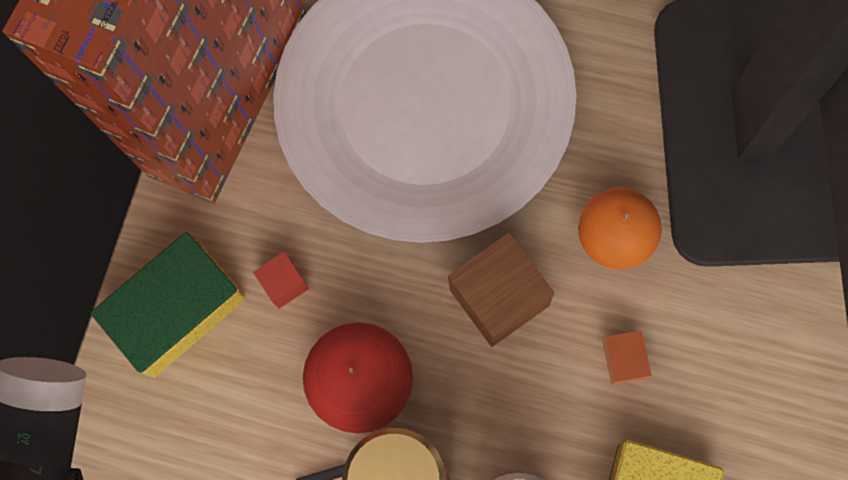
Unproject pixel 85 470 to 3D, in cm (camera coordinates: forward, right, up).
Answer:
(81.0, -25.4, -17.3)

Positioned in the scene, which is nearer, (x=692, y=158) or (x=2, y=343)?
(x=692, y=158)

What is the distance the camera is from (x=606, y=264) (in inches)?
31.32

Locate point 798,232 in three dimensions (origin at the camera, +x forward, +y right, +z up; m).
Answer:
(0.817, 0.284, 0.006)

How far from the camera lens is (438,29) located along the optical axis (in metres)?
0.877

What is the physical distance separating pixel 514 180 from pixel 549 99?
2.84 inches

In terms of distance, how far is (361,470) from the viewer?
681mm

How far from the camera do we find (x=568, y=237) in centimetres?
83.5

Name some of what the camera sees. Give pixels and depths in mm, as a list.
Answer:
- sponge [168,306]: 798 mm
- plate [424,111]: 861 mm

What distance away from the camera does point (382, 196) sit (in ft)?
2.755

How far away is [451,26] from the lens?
877 millimetres

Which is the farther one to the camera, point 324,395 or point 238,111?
point 238,111

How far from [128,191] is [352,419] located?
0.918 m

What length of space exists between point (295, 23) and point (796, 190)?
415mm

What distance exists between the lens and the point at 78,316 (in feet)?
4.921

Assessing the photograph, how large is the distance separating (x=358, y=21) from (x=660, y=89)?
0.248 meters

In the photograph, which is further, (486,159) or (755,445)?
(486,159)

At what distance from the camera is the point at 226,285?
2.623 ft
